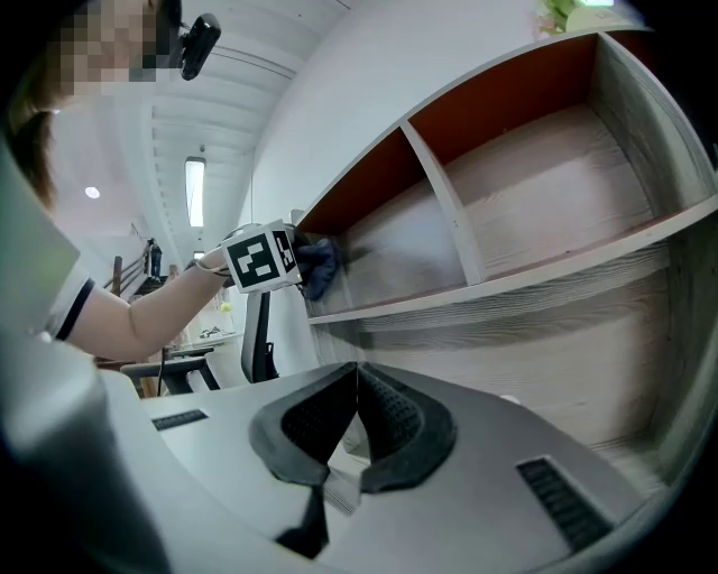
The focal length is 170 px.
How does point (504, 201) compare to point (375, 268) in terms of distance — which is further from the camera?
point (375, 268)

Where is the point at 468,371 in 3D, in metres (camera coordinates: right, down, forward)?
(0.180, 0.150, 0.238)

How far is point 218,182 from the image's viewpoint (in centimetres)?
144.8

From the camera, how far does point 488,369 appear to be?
0.707 ft

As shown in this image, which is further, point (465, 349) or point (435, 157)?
point (465, 349)

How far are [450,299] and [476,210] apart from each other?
175 millimetres

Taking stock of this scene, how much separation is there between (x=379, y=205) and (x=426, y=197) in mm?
105

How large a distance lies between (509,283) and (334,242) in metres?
0.401

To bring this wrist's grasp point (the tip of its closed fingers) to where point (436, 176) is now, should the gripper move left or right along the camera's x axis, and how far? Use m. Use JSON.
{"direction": "right", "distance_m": 0.082}

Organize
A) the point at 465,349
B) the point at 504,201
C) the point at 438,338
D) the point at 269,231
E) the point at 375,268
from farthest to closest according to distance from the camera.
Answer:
the point at 375,268 > the point at 438,338 > the point at 465,349 > the point at 504,201 > the point at 269,231

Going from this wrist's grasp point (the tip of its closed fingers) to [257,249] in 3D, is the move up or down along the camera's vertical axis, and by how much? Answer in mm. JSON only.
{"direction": "up", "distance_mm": 89}

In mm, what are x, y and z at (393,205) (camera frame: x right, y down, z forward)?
(66, -160, 332)

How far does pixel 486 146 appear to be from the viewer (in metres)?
0.187

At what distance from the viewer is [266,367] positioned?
58.6 centimetres

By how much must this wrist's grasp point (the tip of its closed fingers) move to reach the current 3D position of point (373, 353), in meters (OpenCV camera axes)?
(0.035, 0.117, 0.278)

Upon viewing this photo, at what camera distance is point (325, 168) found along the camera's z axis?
1.562ft

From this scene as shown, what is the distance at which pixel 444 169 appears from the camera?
0.777 ft

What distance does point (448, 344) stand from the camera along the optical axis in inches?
10.32

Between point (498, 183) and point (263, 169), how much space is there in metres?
1.424

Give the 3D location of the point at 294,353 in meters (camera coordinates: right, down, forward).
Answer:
(-0.312, 0.334, 0.728)

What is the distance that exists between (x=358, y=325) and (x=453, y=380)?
0.238m

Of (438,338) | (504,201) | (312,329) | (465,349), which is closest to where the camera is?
(504,201)

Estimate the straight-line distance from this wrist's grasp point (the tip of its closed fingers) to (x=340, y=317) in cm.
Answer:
15.8

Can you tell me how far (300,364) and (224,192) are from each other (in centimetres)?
223.5

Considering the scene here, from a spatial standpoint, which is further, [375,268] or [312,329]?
[375,268]

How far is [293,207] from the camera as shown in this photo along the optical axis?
2.099ft

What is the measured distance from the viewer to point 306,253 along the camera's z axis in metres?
0.320
